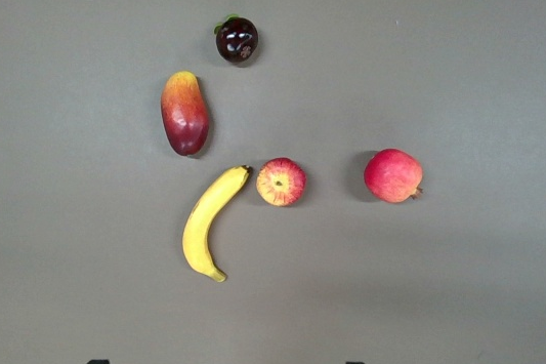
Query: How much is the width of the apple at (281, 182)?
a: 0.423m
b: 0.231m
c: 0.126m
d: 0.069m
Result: d
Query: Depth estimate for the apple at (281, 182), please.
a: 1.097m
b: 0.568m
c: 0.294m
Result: b
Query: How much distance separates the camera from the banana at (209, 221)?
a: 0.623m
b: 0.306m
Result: a
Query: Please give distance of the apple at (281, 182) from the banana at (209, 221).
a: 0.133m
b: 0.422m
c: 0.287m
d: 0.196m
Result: a
